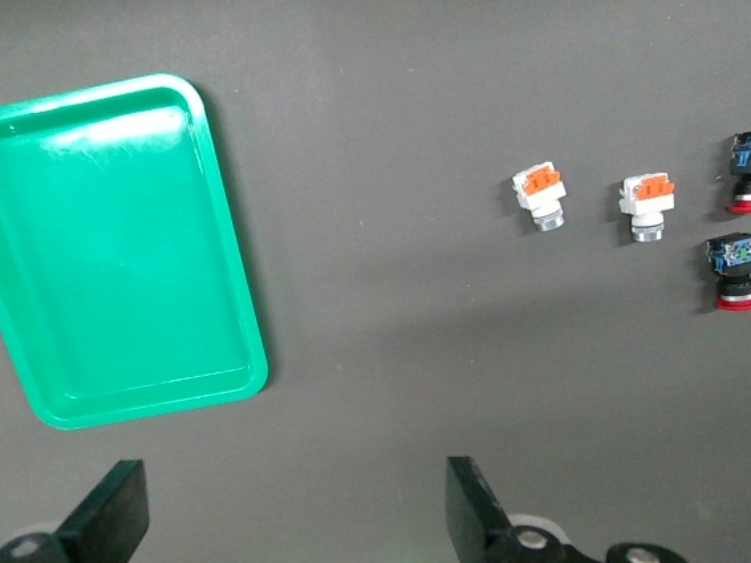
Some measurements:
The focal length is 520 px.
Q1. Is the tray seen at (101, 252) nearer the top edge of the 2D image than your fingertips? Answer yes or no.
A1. Yes

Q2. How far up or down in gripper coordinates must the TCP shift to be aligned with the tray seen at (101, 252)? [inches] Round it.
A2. up 3

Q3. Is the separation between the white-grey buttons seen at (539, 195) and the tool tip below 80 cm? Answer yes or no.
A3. Yes

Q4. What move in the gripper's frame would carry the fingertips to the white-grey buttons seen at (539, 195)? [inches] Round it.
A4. right 8; up 5; forward 13

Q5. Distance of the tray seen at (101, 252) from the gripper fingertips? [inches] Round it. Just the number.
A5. 18

